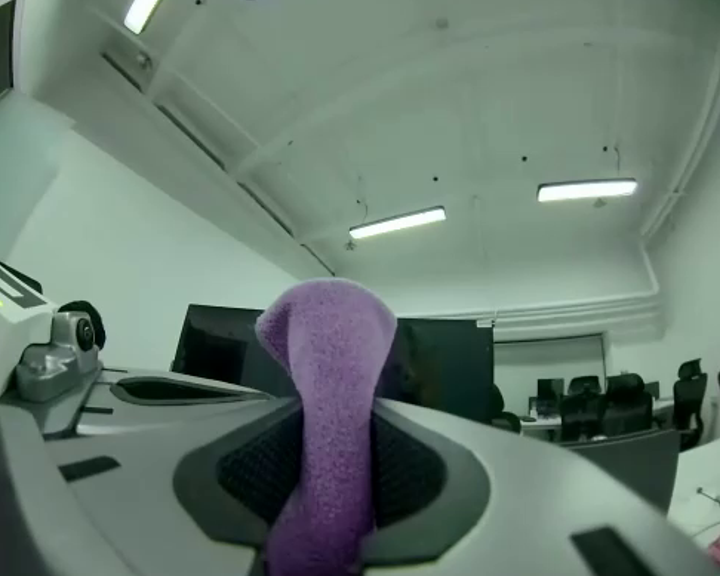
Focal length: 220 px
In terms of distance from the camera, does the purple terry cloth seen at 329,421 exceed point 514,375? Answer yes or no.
No.
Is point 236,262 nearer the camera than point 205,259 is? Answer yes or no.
No.
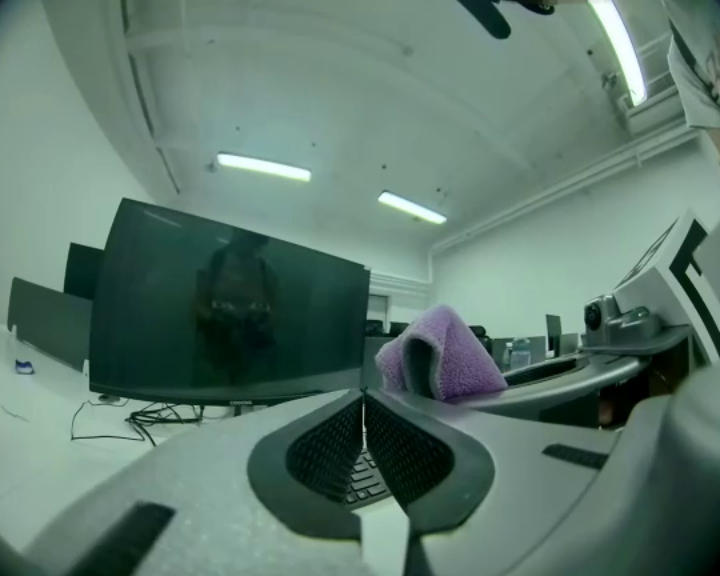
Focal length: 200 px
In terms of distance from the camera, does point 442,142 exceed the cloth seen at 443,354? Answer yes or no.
Yes.
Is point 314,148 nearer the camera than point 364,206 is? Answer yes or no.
Yes.
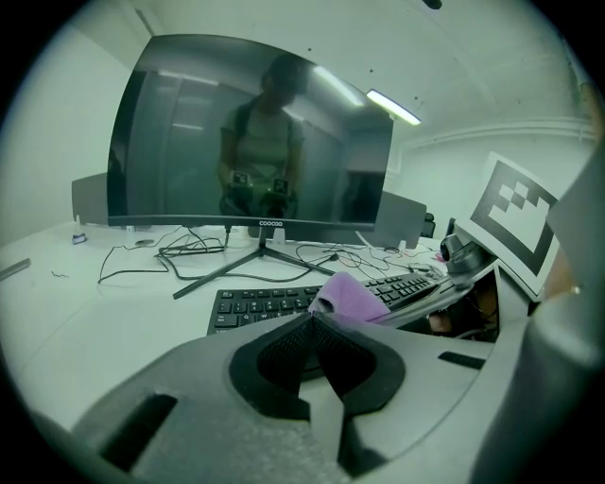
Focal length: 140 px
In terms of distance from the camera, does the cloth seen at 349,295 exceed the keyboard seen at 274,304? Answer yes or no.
No.
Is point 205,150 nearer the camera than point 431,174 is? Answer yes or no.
Yes.
